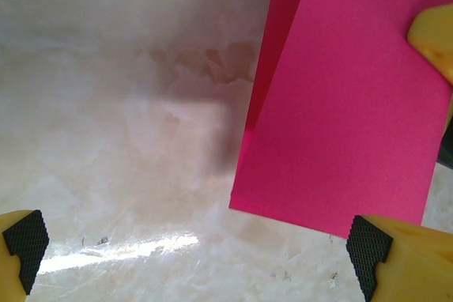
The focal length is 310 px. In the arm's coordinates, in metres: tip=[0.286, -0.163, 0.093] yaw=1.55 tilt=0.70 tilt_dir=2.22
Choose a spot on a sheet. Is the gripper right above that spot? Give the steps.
Sheet: pixel (342, 81)
Spot straight below the gripper: (111, 175)
Offset right in the picture ≈ 0.075 m
Offset up in the picture ≈ 0.047 m
Picture right, in the arm's axes = (cos(yaw), sin(yaw)) = (cos(1.55), sin(1.55)) = (0.021, 1.000)
Picture up, in the arm's axes = (-sin(yaw), cos(yaw)) = (-1.000, 0.021)
Move = offset right × picture right + offset up × picture up = 0.075 × (0.021, 1.000) + 0.047 × (-1.000, 0.021) = (-0.045, 0.076) m
Goal = tip + move = (0.286, -0.163) + (-0.045, 0.076) = (0.241, -0.087) m
Distance to move = √((-0.045)² + 0.076²) = 0.088 m
Lined up (within 0.02 m)? 0.088 ≥ 0.02, so no
